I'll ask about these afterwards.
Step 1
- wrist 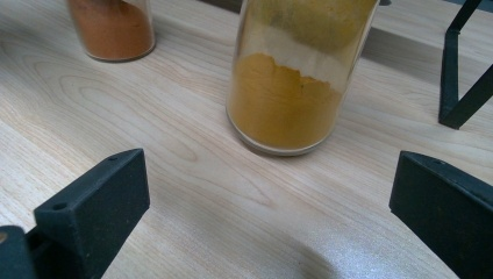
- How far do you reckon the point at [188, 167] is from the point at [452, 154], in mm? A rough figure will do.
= 154
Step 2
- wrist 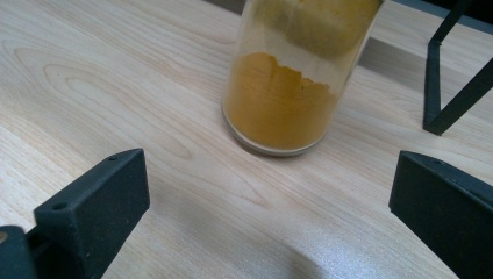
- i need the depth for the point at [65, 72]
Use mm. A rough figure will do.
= 154
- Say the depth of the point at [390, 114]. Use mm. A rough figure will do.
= 180
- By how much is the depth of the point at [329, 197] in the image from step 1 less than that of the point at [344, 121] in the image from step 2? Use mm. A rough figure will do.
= 44
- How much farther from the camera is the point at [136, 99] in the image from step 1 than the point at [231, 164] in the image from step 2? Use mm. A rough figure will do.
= 26
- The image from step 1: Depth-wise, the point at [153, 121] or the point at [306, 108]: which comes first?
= point at [306, 108]
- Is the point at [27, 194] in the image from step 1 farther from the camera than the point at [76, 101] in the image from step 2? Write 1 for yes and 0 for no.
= 0
